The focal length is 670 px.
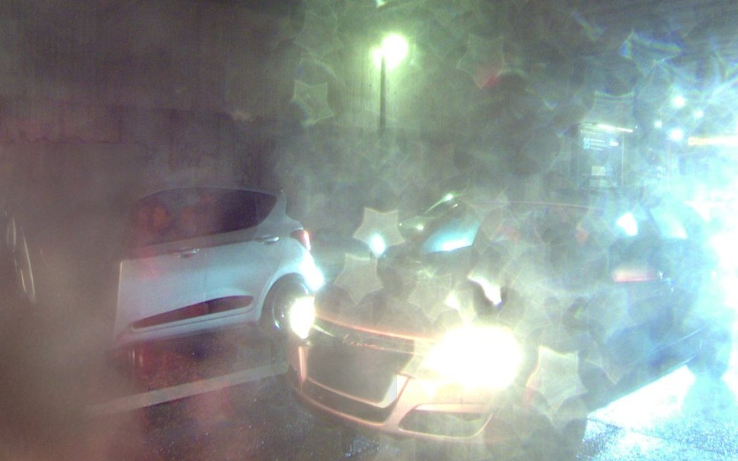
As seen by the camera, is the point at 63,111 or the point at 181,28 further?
the point at 181,28

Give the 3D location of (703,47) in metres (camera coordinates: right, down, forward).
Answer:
(9.76, -5.19, 20.44)

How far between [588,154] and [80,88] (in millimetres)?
18778

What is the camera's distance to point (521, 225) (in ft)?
17.2

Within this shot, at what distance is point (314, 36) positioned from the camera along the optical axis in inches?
580

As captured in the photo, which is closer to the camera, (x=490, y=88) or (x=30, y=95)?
(x=30, y=95)

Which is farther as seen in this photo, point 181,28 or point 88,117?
point 181,28

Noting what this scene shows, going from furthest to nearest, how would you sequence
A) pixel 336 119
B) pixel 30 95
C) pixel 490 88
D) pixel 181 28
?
1. pixel 490 88
2. pixel 336 119
3. pixel 181 28
4. pixel 30 95

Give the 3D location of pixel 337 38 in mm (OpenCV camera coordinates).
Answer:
(-731, -4281, 15287)

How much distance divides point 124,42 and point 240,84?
2.63m

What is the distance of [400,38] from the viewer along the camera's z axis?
61.2 feet

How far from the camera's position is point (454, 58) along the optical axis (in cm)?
1871

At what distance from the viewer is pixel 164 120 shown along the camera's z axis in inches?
478

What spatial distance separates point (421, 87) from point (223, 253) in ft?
41.8

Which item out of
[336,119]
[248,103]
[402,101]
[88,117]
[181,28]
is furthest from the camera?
[402,101]

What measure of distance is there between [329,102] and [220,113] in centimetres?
305

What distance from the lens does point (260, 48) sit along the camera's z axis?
537 inches

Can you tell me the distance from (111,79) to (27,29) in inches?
62.7

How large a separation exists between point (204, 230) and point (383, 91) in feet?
37.7

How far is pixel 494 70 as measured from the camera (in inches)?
797

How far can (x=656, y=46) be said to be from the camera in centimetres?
2002

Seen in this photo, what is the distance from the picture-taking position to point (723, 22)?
1705cm

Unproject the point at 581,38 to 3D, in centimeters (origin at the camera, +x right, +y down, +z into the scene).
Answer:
(580, -508, 1878)
